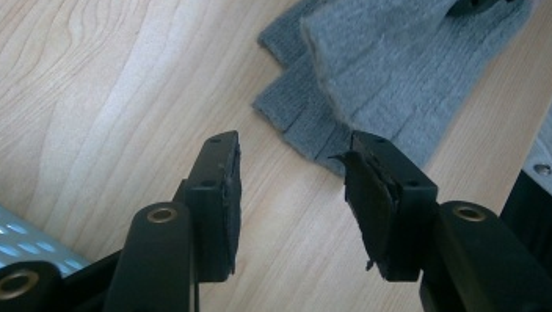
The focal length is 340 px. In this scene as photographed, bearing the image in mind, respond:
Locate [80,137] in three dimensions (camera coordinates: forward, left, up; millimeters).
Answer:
(183, 106, 10)

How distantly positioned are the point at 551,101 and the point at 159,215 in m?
0.287

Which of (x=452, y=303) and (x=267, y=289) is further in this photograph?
(x=267, y=289)

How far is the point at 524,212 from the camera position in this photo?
23.9 centimetres

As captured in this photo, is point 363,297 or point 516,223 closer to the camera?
point 363,297

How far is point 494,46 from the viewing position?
237mm

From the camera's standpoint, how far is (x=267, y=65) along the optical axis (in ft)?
0.691

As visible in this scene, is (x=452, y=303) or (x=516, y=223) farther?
(x=516, y=223)

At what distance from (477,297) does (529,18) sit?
0.281m

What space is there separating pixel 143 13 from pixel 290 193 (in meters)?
0.138

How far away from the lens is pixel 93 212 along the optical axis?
17.7cm

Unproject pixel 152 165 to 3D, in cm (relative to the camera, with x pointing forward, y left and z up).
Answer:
(18.7, 6.8, -0.5)

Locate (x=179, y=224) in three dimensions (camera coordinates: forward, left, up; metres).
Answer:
(0.072, 0.021, -0.015)

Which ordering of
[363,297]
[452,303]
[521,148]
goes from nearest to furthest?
1. [452,303]
2. [363,297]
3. [521,148]

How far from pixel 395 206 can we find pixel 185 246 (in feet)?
0.156

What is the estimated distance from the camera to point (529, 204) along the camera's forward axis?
0.789ft

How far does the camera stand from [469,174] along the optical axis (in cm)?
22.4

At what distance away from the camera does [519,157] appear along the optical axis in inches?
9.20

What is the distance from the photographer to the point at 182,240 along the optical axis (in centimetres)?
6.7

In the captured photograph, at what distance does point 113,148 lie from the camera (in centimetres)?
18.5

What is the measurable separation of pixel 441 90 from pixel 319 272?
0.138 m

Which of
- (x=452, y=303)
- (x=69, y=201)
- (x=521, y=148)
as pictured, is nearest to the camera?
(x=452, y=303)
